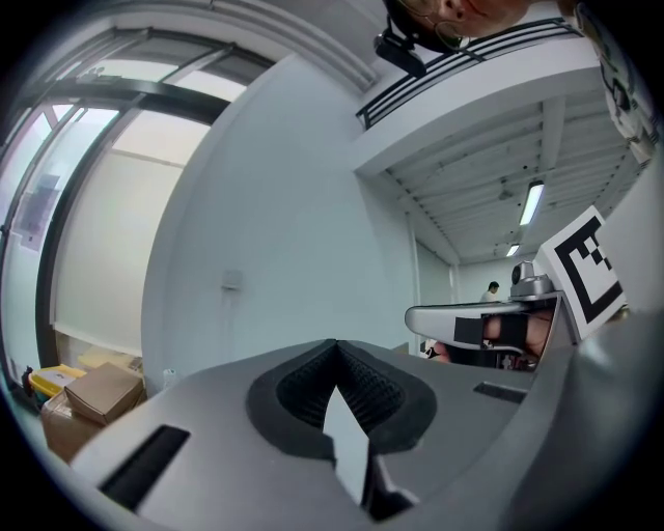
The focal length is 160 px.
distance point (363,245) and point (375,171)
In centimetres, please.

about 76.7 cm

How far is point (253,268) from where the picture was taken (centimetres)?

about 71.2 cm

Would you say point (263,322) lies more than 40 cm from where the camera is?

yes

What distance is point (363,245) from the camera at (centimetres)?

about 129.1 cm

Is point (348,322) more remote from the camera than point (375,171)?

no

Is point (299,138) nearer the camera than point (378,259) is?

yes

